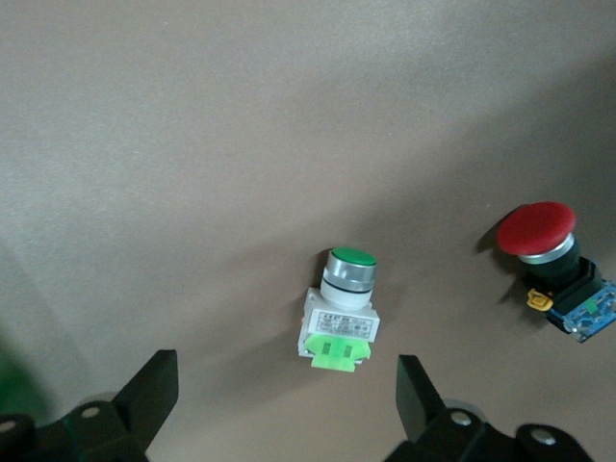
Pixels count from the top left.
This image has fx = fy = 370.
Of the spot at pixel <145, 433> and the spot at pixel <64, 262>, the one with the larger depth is the spot at pixel <64, 262>.
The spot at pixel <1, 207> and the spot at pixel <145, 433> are 15.0cm apart.
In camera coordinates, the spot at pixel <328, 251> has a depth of 21.3cm.
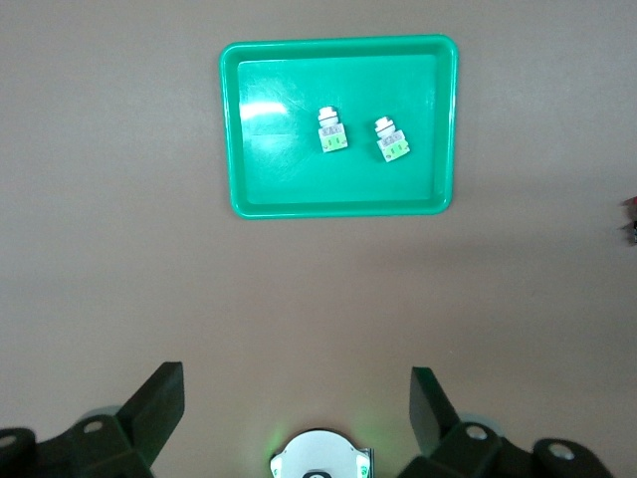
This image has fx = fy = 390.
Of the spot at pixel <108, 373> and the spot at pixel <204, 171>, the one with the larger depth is the spot at pixel <108, 373>.
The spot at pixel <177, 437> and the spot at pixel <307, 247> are 45.3cm apart.
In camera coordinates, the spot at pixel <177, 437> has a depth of 73.1cm.
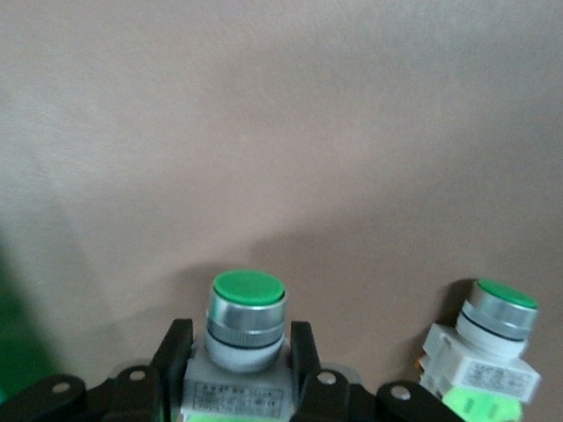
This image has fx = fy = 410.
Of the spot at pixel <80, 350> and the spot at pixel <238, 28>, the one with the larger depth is the spot at pixel <80, 350>.
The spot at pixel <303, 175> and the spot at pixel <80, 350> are 12.9cm apart.
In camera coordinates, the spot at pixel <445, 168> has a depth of 18.3cm.
